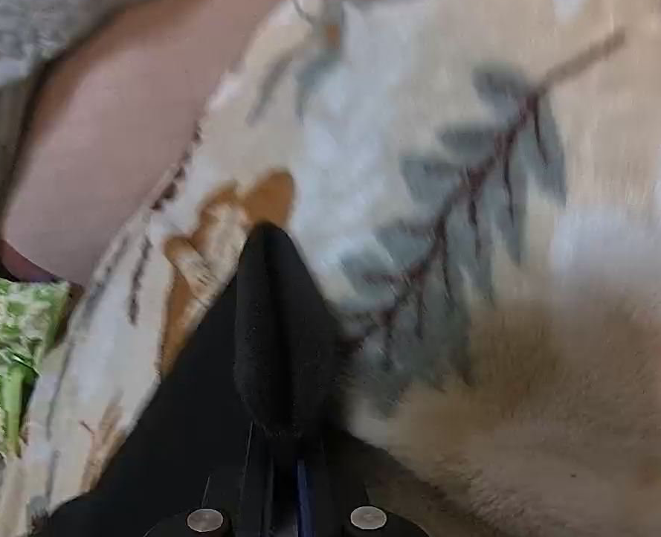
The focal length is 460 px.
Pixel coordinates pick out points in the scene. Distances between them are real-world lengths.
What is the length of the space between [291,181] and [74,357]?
1.037ft

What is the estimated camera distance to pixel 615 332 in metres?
0.090

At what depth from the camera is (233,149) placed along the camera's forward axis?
29.1 centimetres

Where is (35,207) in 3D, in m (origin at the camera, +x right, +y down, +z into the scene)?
(-0.352, -0.082, 0.467)

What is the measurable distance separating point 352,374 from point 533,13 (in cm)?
14.7

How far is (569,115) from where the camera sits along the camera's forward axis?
4.57 inches

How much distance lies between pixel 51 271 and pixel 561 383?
59.5 cm

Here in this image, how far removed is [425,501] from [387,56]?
0.179m

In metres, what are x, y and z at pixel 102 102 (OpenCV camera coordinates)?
(-0.219, -0.170, 0.392)

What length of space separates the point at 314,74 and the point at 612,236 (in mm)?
193

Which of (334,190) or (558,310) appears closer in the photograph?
(558,310)

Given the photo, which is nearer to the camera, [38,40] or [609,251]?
[609,251]

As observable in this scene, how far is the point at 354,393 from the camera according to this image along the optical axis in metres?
0.141

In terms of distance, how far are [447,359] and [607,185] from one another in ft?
0.211

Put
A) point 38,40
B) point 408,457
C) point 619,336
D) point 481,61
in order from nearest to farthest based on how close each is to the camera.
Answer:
1. point 619,336
2. point 408,457
3. point 481,61
4. point 38,40

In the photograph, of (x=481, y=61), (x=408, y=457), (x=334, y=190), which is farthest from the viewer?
(x=334, y=190)

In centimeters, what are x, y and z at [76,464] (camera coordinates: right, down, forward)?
(-19.8, 15.2, 29.5)

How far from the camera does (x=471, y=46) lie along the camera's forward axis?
0.156m

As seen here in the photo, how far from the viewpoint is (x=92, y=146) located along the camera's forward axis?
0.421 metres

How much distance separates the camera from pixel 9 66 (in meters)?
0.320

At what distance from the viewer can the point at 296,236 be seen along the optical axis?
0.199 m

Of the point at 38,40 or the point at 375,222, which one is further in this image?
the point at 38,40

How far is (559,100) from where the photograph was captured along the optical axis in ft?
0.394
